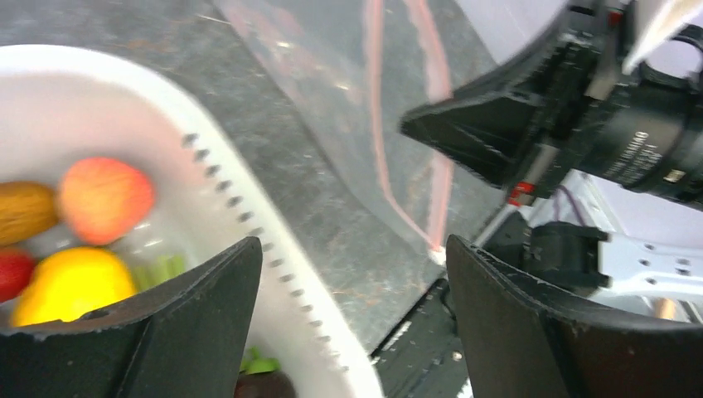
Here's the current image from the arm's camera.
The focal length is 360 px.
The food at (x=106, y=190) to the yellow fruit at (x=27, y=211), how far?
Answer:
5.1 centimetres
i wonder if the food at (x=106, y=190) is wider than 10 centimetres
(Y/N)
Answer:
N
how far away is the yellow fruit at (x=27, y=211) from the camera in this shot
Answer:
25.0 centimetres
